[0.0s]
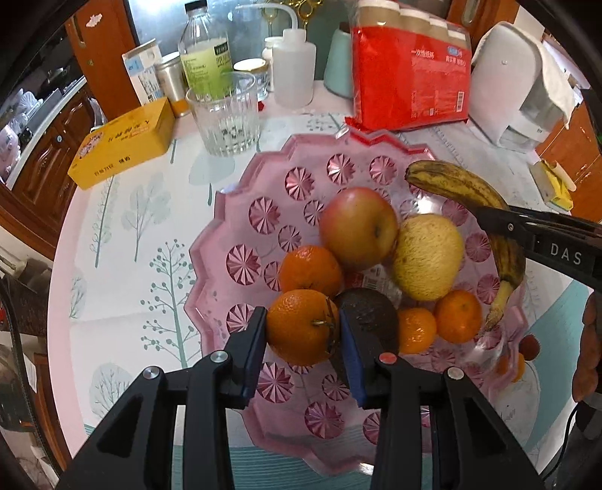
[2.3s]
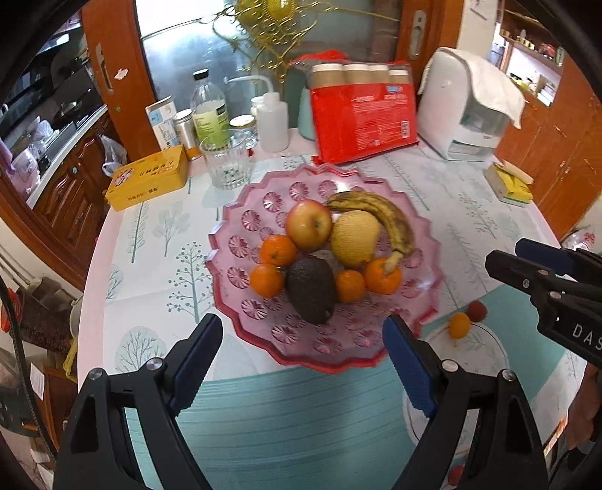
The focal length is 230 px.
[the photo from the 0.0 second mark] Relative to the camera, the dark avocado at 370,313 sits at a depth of 14 centimeters.
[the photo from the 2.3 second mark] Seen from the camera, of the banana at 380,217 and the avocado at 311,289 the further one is the banana.
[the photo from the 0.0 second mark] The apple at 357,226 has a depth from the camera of 16 centimeters.
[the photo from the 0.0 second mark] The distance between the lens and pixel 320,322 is 10 centimeters.
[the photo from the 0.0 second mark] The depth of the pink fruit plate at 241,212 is 17 centimeters.
